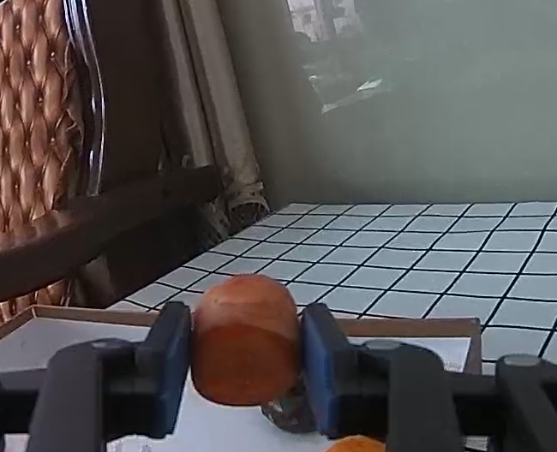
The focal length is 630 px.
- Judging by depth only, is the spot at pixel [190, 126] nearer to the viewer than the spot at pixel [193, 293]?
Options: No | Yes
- No
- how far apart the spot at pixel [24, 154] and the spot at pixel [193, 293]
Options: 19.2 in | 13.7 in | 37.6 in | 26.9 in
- 13.7 in
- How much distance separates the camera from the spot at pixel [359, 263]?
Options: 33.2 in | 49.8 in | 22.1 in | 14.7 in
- 22.1 in
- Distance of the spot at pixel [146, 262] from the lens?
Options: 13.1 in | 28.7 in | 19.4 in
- 28.7 in
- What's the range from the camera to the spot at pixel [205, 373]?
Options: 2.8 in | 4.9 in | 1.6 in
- 4.9 in
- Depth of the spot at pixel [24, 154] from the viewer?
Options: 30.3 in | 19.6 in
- 30.3 in
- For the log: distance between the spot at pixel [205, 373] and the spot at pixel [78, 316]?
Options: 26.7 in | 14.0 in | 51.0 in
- 14.0 in
